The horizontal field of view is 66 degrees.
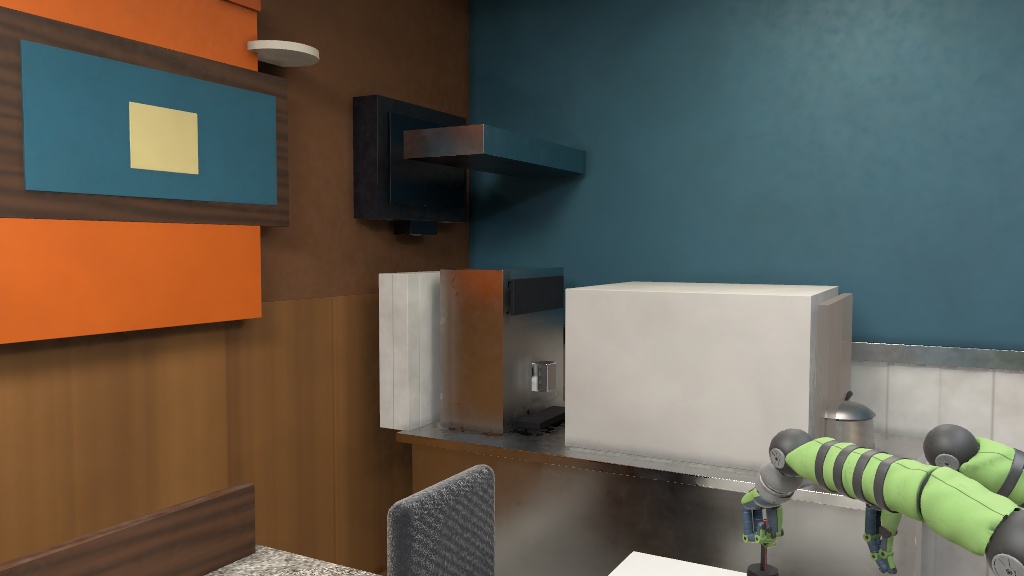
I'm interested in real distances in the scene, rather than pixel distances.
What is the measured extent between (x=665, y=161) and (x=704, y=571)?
2.15 meters

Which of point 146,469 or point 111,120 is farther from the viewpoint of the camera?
point 146,469

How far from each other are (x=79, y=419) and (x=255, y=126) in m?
1.19

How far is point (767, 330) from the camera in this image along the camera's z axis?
2861 millimetres

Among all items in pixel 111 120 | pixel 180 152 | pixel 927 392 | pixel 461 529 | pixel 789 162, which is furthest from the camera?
pixel 789 162

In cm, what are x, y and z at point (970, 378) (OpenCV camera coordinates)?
(192.5, 38.0, 332.7)

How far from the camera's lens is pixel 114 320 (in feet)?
8.19

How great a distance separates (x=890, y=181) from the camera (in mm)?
3457

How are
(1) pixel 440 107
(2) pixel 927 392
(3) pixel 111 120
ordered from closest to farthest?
(3) pixel 111 120, (2) pixel 927 392, (1) pixel 440 107

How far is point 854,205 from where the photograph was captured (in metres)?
3.53

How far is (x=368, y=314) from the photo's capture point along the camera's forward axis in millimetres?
3737

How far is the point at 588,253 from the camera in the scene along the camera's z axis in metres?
4.16

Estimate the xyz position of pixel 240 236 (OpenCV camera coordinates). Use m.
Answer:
(-1.005, -0.191, 2.933)

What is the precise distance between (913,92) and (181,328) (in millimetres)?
3115

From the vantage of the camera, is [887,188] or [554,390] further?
[554,390]

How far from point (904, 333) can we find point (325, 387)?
2545mm

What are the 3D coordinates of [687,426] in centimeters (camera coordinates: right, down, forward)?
(66.9, 52.8, 301.9)

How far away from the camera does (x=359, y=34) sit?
362.9 centimetres

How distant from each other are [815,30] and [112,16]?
2856 millimetres

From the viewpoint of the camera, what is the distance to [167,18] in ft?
8.65

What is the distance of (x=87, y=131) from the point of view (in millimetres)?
2393

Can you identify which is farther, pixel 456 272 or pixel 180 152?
pixel 456 272

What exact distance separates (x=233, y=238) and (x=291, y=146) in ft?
1.82
